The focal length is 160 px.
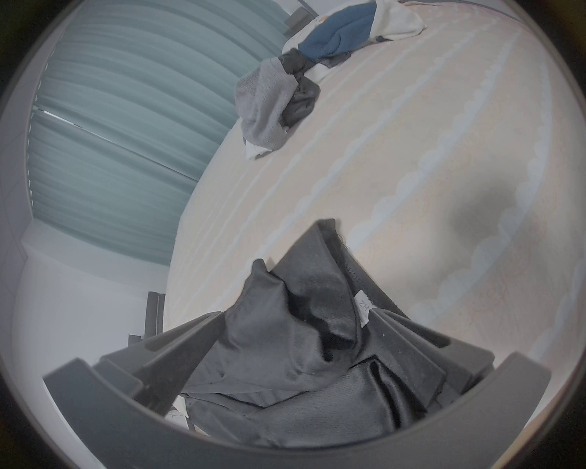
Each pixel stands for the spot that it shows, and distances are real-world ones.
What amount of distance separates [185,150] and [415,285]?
65.87 inches

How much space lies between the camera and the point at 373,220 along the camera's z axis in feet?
0.394

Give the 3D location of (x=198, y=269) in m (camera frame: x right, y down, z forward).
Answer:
(-0.264, 0.097, 0.396)

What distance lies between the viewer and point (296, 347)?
100mm

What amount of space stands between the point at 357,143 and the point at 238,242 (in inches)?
8.98

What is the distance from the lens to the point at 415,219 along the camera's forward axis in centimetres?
9.7

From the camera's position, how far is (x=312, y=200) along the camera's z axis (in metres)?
0.175

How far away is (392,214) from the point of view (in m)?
0.110

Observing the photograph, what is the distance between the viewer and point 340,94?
202mm

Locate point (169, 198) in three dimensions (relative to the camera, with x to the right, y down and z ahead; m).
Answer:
(-1.303, -0.382, 1.387)

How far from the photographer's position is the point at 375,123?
0.464 ft

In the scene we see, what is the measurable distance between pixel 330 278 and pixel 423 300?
0.221 ft

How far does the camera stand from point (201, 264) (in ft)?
1.274

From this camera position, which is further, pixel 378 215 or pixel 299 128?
pixel 299 128

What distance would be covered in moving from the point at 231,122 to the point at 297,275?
4.871 feet

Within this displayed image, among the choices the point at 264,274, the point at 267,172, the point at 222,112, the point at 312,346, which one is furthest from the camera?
the point at 222,112

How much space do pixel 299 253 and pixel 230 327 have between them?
0.478 feet

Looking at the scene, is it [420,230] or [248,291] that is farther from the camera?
[248,291]

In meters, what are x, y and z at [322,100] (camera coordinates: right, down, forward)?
(0.054, -0.245, 0.231)

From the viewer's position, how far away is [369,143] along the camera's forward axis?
14.2 centimetres

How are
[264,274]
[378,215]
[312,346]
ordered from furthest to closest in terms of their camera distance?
[264,274]
[378,215]
[312,346]

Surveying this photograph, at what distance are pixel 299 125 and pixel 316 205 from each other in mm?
188

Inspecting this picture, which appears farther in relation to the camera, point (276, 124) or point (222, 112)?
point (222, 112)
